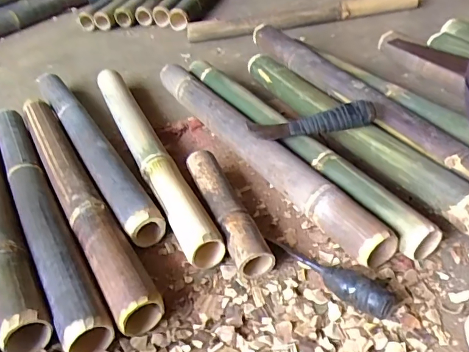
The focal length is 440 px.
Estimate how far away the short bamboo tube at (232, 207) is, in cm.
66.7
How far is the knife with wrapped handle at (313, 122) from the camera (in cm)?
73.5
